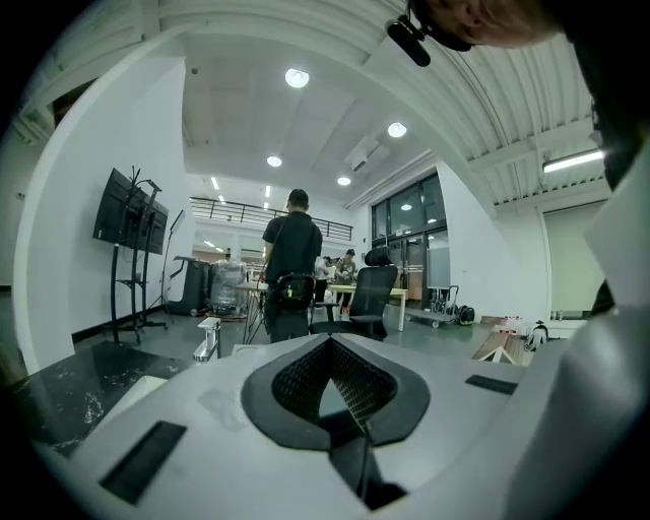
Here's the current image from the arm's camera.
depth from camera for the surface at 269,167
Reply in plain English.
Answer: Looking through the camera, the surface at 269,167 is about 531.9 cm away.
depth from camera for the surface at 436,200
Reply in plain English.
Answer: Looking through the camera, the surface at 436,200 is about 406.8 cm away.
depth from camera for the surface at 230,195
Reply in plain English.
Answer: Looking through the camera, the surface at 230,195 is about 643.3 cm away.
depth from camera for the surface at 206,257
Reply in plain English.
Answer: Looking through the camera, the surface at 206,257 is about 545.4 cm away.
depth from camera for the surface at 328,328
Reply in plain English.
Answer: Looking through the camera, the surface at 328,328 is about 120.5 cm away.
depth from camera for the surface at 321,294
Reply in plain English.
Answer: Looking through the camera, the surface at 321,294 is about 414.1 cm away.
